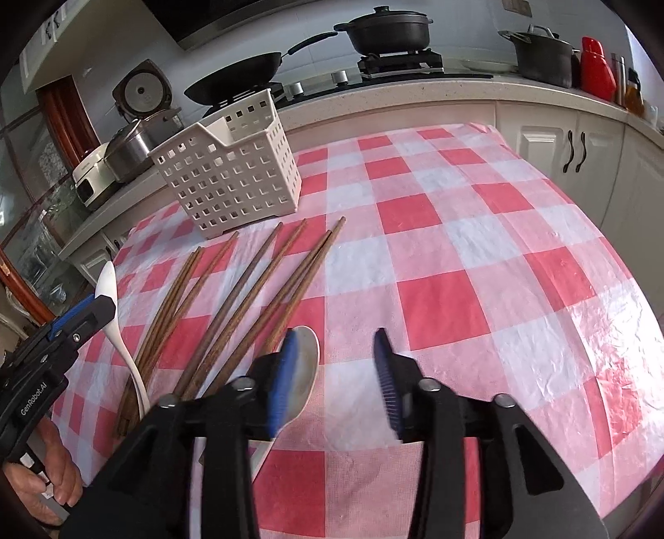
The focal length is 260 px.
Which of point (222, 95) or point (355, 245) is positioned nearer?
point (355, 245)

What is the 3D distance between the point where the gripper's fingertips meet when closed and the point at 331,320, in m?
0.056

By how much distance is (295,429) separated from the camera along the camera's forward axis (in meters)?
0.136

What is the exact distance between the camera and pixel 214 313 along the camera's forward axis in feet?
0.730

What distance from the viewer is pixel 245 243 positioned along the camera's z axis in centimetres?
28.6

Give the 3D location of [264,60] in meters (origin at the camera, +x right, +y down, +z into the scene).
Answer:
(-0.179, -0.556, 0.477)

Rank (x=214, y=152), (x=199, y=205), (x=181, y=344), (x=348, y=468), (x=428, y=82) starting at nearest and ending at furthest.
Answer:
(x=348, y=468) < (x=181, y=344) < (x=214, y=152) < (x=199, y=205) < (x=428, y=82)

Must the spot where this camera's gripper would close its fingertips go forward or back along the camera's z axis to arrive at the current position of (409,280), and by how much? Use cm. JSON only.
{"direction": "forward", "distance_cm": 6.1}

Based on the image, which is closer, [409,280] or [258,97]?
[409,280]

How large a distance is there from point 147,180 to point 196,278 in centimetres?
40.5

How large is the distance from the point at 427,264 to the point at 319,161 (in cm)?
28.9

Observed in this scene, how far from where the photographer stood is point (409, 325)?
0.165 metres

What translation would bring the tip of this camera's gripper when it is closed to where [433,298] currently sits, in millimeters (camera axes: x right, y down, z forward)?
(71, -19, 44)

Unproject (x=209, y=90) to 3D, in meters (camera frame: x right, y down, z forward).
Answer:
(-0.333, -0.493, 0.495)

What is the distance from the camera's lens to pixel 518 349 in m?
0.127

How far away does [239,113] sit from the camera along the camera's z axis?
26.8 cm

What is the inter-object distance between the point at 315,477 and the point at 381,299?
130mm

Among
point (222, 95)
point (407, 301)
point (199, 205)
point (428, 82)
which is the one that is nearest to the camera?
point (407, 301)

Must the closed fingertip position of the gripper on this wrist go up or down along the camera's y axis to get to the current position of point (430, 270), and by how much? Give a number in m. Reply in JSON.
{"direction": "up", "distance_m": 0.039}

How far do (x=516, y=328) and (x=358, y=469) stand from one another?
0.434 ft

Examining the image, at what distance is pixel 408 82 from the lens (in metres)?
0.370

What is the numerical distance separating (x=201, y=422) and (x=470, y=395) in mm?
137

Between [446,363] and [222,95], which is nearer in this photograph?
[446,363]

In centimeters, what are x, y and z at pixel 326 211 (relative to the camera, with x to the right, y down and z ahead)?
(-0.8, -7.1, 28.5)

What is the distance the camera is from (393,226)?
23.7 centimetres

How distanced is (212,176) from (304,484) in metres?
0.302

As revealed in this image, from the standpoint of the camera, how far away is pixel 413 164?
1.032 ft
